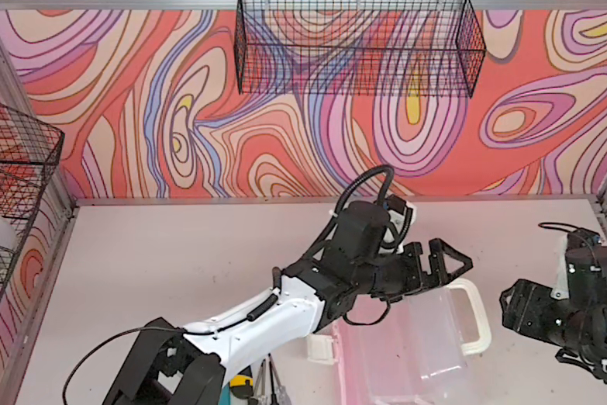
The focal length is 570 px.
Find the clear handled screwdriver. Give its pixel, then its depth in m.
(284, 404), 0.941 m
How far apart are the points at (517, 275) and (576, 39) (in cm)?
44.3
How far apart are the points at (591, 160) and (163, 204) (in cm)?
94.3
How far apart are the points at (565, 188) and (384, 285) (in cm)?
73.1
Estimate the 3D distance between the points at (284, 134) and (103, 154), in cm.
37.9
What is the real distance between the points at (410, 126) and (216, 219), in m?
0.465
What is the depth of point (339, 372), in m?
0.892
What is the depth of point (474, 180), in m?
1.258
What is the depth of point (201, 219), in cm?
123.8
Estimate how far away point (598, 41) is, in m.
1.020
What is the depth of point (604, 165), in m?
1.233
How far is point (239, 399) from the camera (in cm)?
93.8
